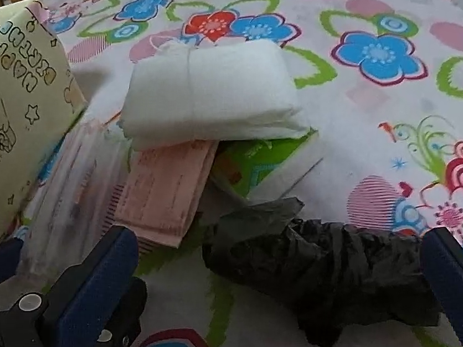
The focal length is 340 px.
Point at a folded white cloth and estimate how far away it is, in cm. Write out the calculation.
Pixel: (215, 91)
Edge pixels: (124, 99), (294, 85)
Size in pixels = √((294 - 124)² + (99 - 85)²) = 171 px
Actual size ≈ 8.6 cm
Depth = focal length · actual size / size in pixels = 340 · 8.6 / 171 = 17.1 cm
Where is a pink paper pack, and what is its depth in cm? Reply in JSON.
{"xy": [165, 185], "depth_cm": 15.4}
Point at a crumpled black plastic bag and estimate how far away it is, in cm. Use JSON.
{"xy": [325, 263], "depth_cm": 11.4}
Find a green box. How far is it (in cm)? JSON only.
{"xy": [265, 163], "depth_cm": 16.6}
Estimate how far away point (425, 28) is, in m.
0.31
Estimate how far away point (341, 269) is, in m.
0.11
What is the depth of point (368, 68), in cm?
26.1
